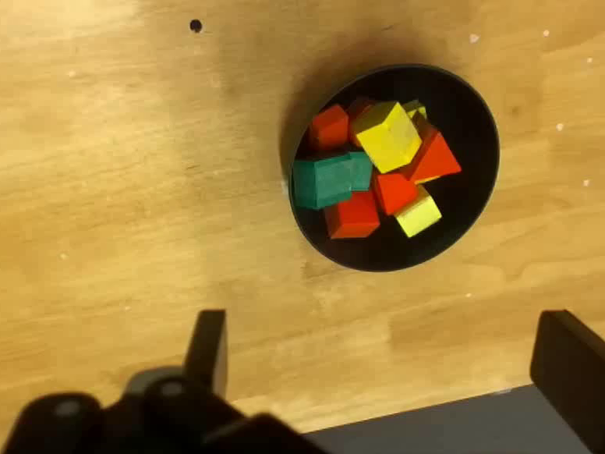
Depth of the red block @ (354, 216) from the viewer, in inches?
Approx. 19.4 inches.
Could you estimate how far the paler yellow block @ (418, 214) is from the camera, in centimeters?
Approx. 48.9 centimeters.
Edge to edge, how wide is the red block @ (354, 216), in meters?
Approx. 0.045 meters.
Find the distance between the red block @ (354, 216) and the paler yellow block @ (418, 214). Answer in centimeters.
Approx. 5.4 centimeters.
